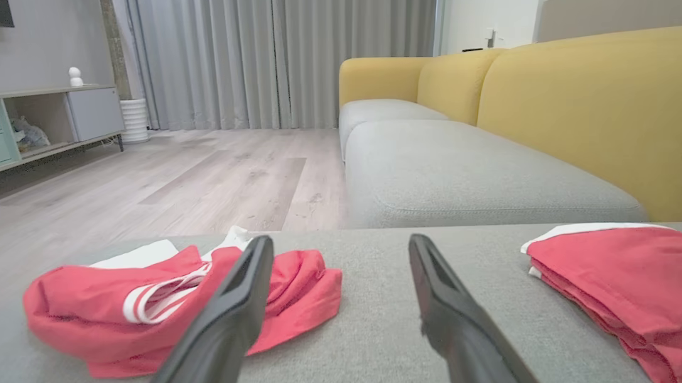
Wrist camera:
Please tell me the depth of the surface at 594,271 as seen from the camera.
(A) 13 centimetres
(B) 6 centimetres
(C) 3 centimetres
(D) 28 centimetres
D
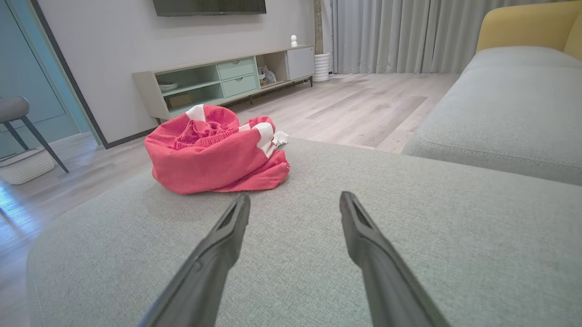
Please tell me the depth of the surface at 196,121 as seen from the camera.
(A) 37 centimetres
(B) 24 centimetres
A
